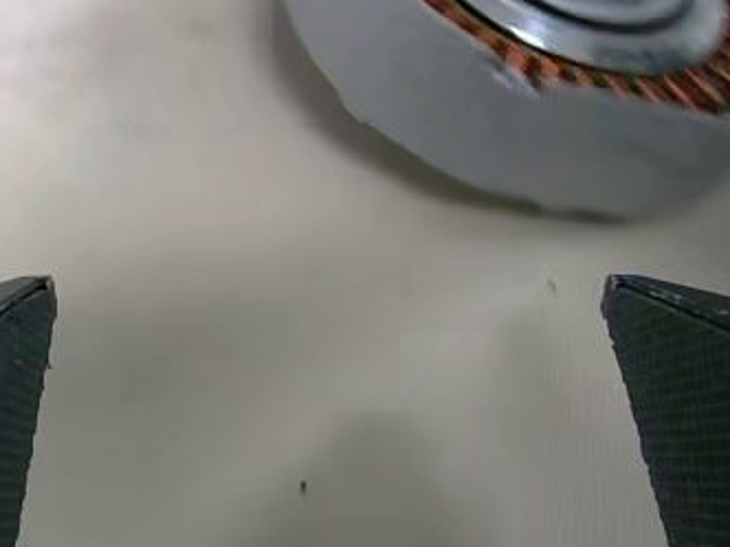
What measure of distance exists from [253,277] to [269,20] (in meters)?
0.059

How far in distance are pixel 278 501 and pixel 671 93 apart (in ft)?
0.295

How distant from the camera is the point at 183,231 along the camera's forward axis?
132mm

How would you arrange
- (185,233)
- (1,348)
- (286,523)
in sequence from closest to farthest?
1. (1,348)
2. (286,523)
3. (185,233)

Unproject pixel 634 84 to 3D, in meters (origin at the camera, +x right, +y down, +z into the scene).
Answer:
(0.043, -0.030, 0.144)

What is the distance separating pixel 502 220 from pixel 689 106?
0.111 ft

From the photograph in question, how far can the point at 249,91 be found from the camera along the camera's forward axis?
0.499 ft

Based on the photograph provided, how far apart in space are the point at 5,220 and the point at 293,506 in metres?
0.059

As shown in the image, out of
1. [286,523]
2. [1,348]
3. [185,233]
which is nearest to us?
[1,348]

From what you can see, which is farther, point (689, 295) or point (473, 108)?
point (473, 108)

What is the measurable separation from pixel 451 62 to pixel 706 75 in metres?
0.045

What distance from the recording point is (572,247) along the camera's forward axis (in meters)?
0.153

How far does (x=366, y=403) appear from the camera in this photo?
12.2 cm

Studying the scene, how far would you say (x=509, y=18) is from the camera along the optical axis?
142mm

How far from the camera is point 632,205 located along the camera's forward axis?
156 millimetres

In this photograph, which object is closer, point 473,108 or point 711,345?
point 711,345

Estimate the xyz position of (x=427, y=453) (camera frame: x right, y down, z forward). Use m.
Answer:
(0.008, 0.024, 0.119)

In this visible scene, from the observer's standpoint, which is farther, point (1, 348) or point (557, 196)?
point (557, 196)

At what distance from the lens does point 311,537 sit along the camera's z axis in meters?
0.109

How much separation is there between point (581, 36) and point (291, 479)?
8.5 cm

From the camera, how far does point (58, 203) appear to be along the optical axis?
128mm

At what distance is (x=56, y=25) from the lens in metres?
0.149

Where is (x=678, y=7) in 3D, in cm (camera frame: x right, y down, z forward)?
(5.3, -4.6, 15.4)
